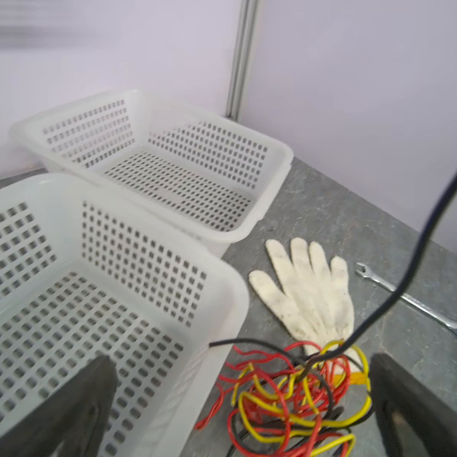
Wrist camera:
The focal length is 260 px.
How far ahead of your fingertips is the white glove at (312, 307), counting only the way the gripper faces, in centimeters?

approx. 20.3cm

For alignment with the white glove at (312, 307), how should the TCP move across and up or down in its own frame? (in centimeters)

10.6cm right, 16.3cm down

